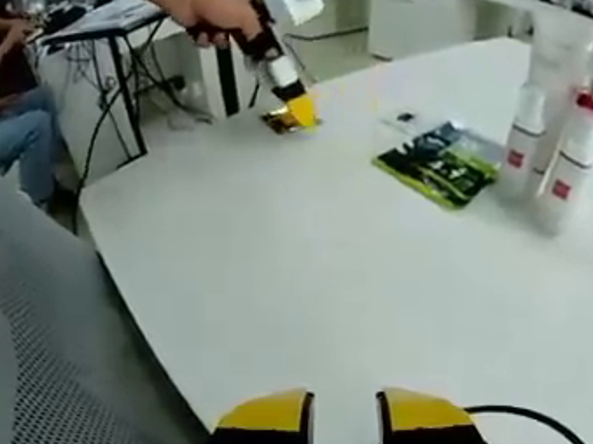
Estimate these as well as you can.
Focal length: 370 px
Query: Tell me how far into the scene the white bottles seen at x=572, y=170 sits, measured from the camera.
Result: approx. 233 millimeters
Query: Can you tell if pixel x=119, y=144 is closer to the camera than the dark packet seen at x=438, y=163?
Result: nope
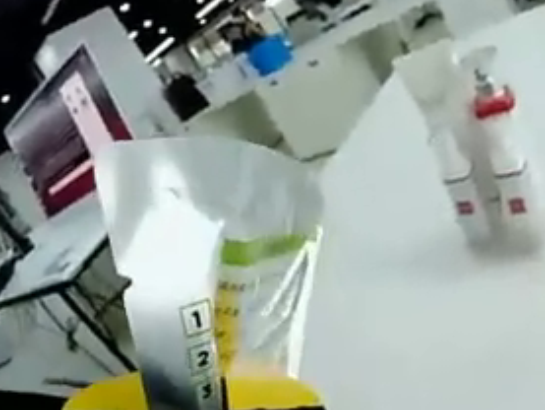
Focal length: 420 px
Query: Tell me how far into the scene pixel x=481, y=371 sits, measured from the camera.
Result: approx. 255 millimeters
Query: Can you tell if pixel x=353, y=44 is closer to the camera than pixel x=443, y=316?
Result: nope
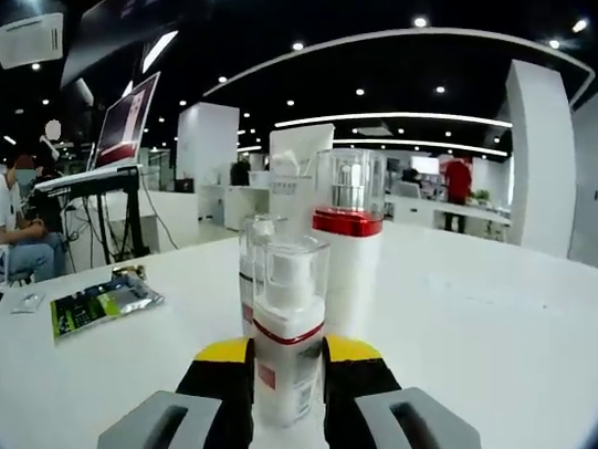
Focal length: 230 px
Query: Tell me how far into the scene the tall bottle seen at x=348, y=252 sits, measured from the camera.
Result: approx. 125 millimeters
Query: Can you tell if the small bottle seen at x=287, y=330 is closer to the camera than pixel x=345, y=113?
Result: yep
